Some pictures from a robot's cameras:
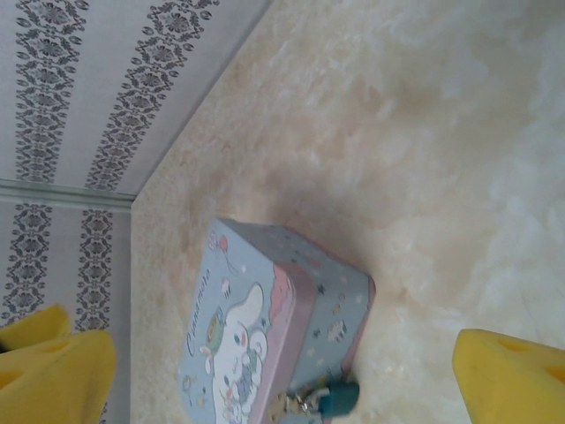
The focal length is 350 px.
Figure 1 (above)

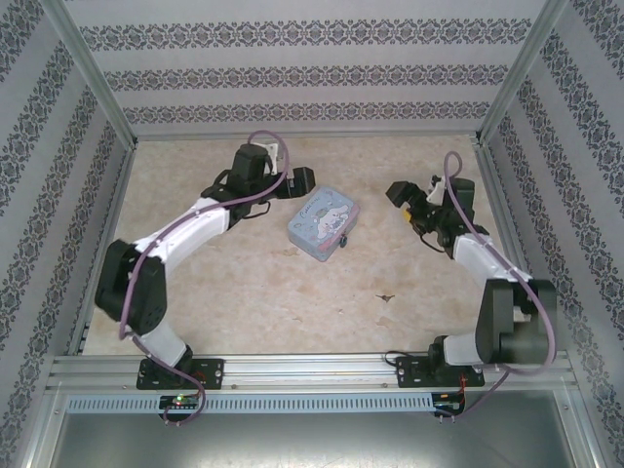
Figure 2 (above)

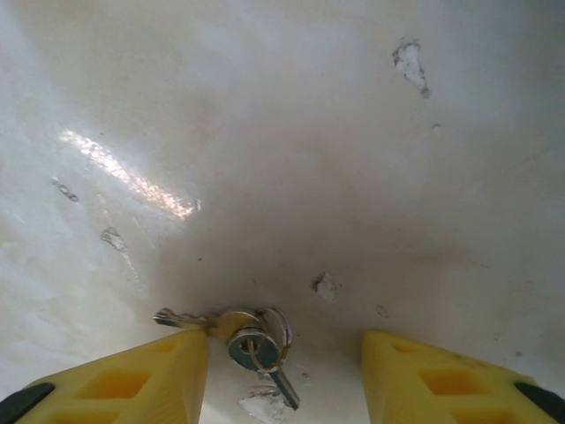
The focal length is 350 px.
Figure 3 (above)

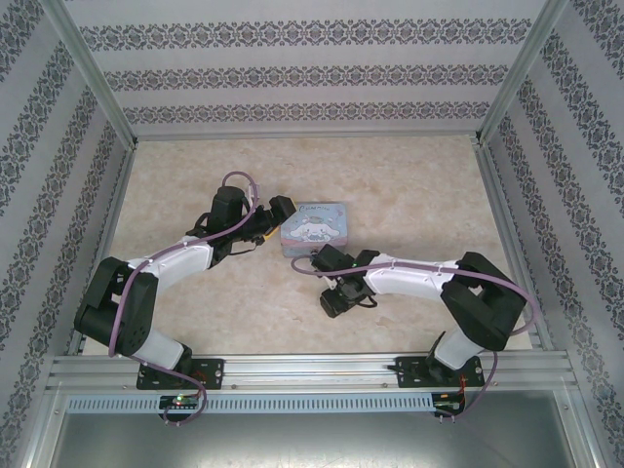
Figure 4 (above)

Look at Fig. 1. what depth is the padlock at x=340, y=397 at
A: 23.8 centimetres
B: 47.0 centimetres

A

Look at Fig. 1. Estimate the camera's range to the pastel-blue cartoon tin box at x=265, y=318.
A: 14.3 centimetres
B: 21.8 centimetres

B

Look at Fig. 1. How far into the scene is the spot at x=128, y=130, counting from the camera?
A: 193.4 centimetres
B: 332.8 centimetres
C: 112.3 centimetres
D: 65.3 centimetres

D

